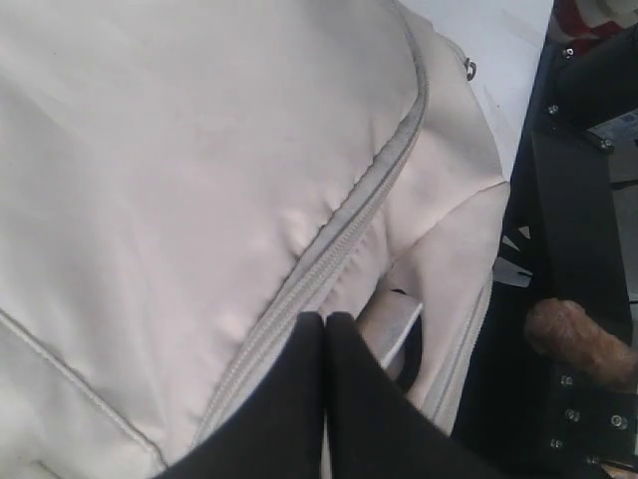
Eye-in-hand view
**Question:** How far is pixel (151, 93) from me, looking through this camera?
A: 26.9 cm
B: 18.2 cm
**Answer:** A: 26.9 cm

**Question:** What's the z-distance of pixel (33, 126) from the camera?
A: 40.9 cm
B: 25.4 cm
**Answer:** B: 25.4 cm

**Question:** how far away is pixel (79, 116) from the camera in this shot
A: 14.9 cm
B: 25.9 cm
**Answer:** B: 25.9 cm

